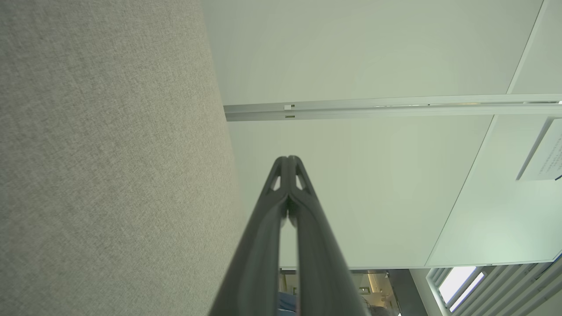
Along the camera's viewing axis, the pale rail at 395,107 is 0.751 metres out.
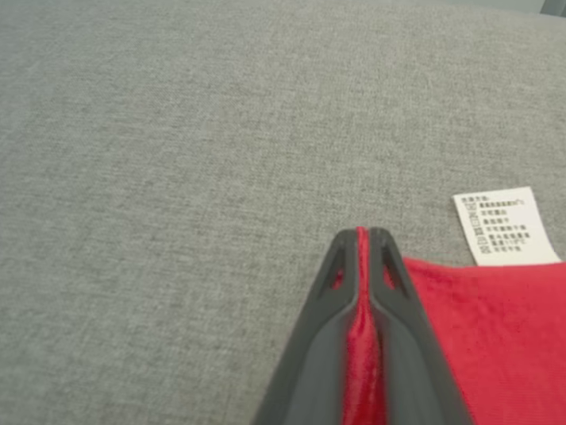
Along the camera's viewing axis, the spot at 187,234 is 0.122 metres out.
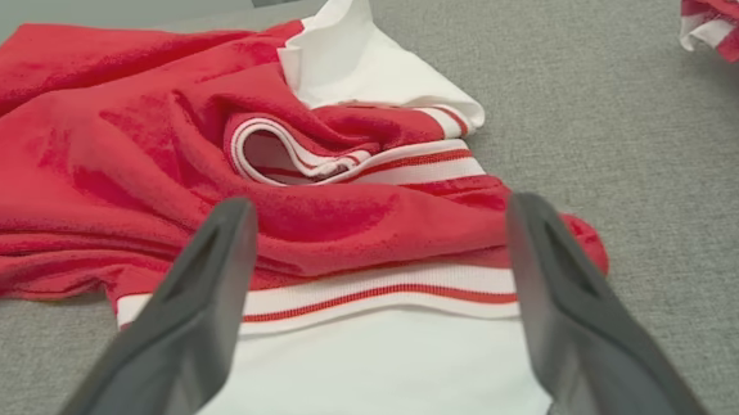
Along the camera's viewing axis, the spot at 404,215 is 0.212 metres out.
